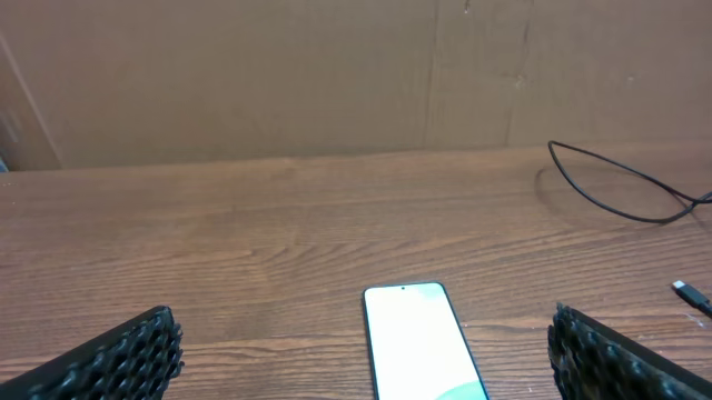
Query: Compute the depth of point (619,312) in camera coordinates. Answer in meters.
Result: 0.310 m or so.
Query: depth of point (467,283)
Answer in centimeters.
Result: Its depth is about 34.4 cm.
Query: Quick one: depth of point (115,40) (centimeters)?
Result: That's 52.9 cm.
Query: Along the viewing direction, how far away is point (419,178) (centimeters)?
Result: Estimated at 53.7 cm.
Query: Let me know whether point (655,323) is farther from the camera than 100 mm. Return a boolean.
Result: true
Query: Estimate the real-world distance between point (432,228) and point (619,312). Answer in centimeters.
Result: Roughly 19.1 cm.
